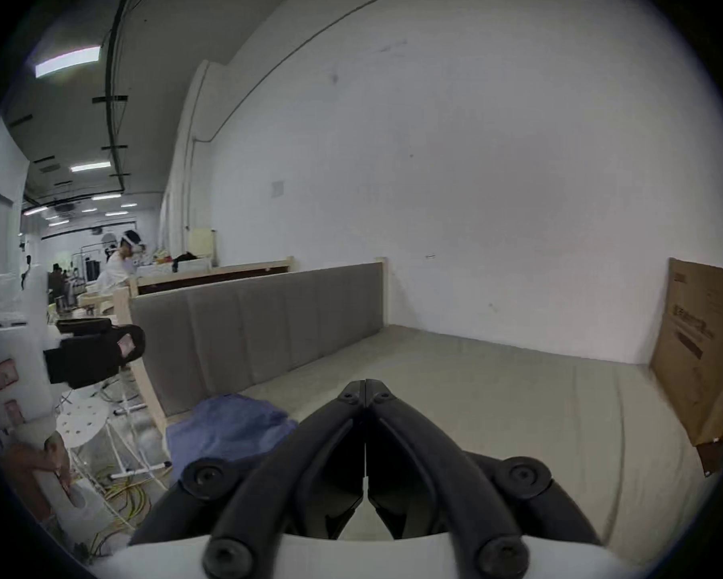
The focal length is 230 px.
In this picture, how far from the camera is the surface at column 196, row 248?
289.1 cm

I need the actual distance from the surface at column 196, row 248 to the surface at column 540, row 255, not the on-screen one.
395.6 cm

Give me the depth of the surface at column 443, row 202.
101.5 cm

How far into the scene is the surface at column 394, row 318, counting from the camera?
130.4 cm

